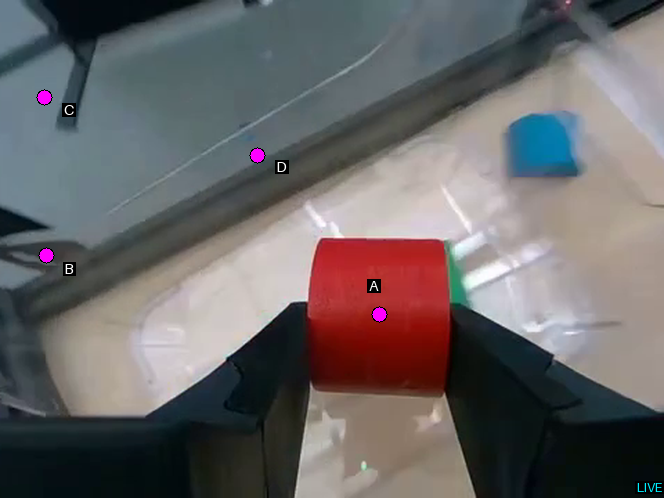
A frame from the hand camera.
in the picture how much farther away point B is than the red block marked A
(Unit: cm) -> 16.3 cm
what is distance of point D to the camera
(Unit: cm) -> 25.3 cm
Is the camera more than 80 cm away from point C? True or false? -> true
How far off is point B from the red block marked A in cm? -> 24.1 cm
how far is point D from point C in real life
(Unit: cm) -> 139.2 cm
